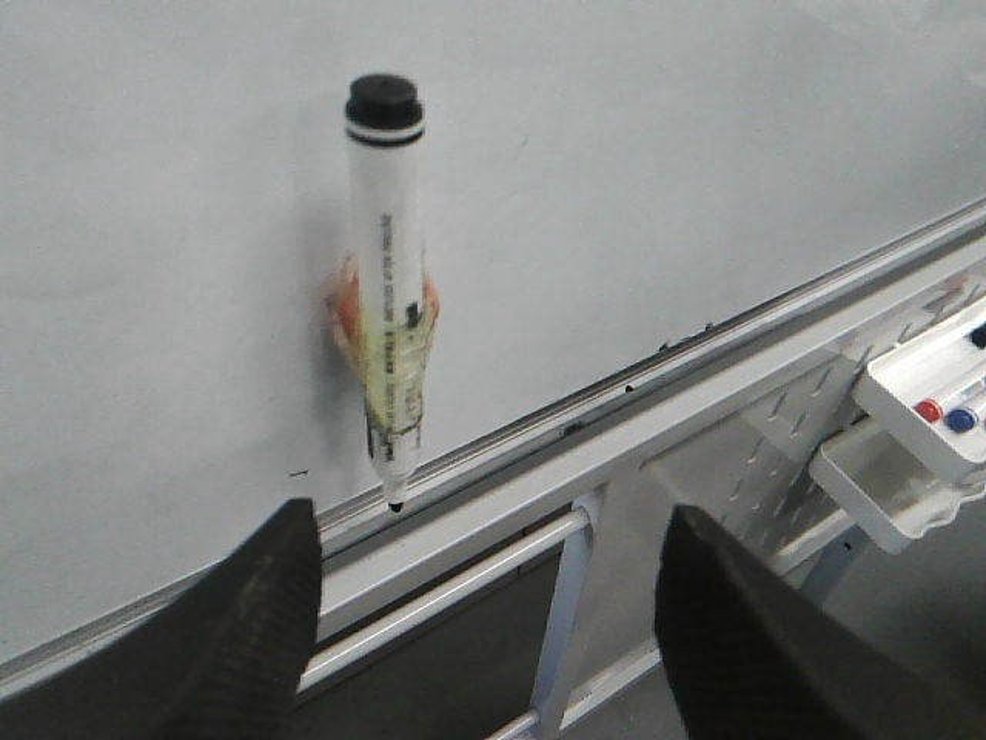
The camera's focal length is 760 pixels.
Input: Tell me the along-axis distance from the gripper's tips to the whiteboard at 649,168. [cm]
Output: ~14.0 centimetres
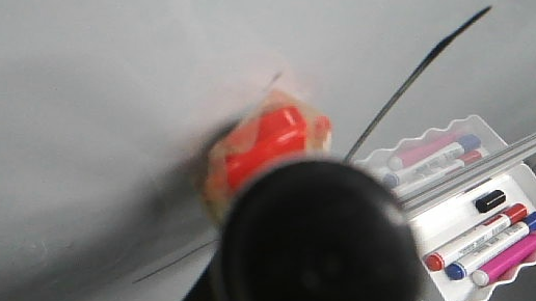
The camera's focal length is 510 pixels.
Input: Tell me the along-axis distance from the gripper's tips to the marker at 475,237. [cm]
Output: ~32.4 centimetres
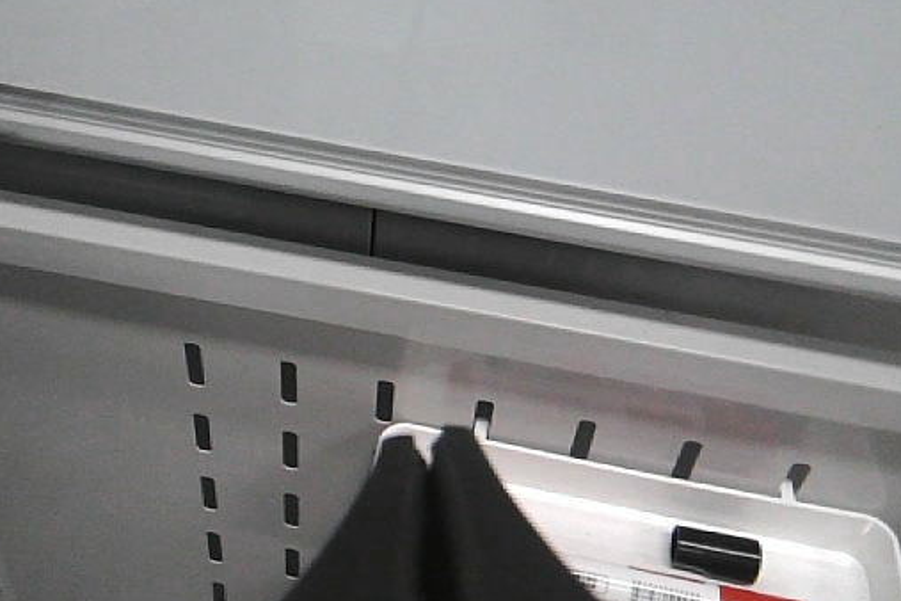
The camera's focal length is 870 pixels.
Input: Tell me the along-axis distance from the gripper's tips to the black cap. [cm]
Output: ~17.4 centimetres
